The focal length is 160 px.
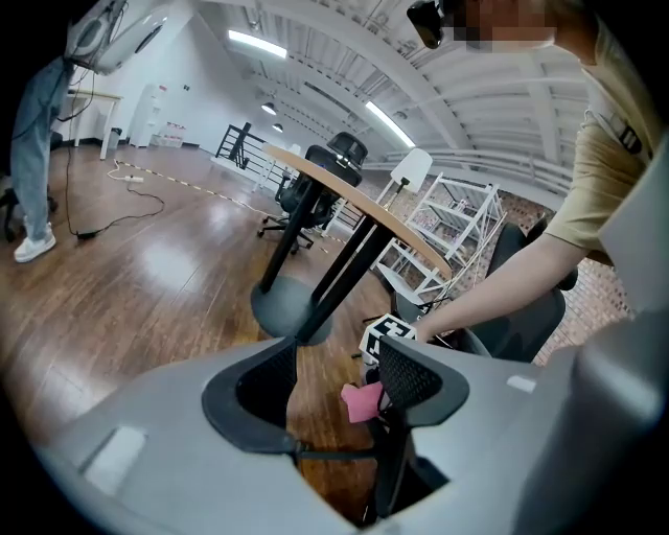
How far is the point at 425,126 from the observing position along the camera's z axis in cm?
226.5

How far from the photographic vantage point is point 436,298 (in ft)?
6.772

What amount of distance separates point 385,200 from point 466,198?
2.582m

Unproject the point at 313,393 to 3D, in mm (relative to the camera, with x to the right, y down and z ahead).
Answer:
(-104, 586, 582)

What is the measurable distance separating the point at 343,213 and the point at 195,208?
354.9cm

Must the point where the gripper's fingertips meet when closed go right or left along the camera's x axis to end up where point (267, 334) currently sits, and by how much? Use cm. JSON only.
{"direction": "left", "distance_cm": 34.9}

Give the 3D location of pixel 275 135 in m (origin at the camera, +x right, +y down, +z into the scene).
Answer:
(-1.959, -4.118, 4.069)

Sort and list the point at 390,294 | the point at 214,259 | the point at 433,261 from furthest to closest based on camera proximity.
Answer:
the point at 390,294 > the point at 214,259 > the point at 433,261

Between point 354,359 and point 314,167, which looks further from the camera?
point 354,359

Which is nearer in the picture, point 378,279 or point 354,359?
point 354,359

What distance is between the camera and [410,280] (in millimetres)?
2627

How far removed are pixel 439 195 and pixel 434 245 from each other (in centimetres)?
110.9

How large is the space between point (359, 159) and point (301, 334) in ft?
4.193

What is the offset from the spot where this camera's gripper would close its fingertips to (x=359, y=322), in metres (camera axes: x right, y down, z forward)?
(0.176, 0.428, 1.107)

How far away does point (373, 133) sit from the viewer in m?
3.557

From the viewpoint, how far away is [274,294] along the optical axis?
949 mm

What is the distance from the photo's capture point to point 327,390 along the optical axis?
62.6 cm

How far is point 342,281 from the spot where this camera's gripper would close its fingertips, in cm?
52.9

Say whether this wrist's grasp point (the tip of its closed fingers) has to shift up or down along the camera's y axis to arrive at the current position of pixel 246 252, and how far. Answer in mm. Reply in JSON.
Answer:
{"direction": "up", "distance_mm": 133}

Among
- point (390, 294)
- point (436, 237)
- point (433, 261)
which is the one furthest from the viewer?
point (390, 294)

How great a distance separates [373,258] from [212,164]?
12.953 ft

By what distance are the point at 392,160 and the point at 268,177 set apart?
138.71 inches

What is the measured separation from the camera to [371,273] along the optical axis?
2.502 metres

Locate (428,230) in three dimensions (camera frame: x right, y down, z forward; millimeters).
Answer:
(1320, -467, 2059)

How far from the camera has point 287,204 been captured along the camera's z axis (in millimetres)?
1272

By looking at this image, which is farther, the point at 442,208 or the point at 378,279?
the point at 378,279

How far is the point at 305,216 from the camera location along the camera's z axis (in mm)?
753
